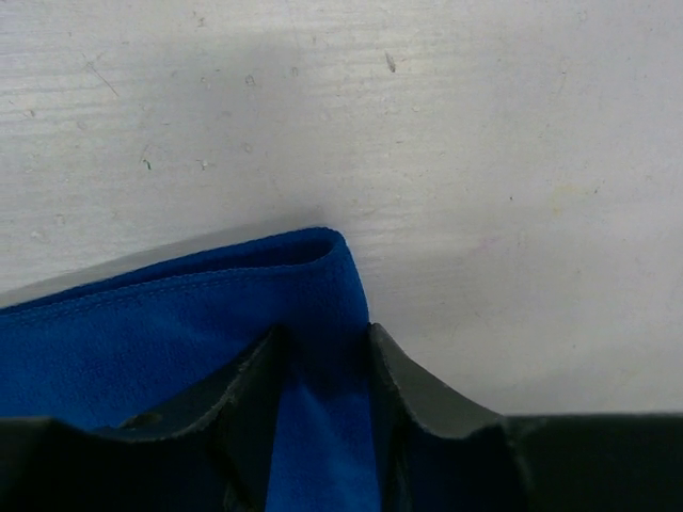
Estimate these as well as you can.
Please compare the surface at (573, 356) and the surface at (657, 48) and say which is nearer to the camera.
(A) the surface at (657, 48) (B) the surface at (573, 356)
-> (A) the surface at (657, 48)
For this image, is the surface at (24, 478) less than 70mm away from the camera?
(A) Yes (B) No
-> (A) Yes
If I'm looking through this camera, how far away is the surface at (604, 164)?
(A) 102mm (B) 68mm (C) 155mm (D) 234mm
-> (C) 155mm
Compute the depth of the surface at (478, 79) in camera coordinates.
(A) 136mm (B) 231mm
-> (A) 136mm
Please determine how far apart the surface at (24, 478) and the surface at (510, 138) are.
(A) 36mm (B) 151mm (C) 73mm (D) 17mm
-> (B) 151mm
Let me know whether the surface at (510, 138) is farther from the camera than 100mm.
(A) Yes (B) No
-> (A) Yes
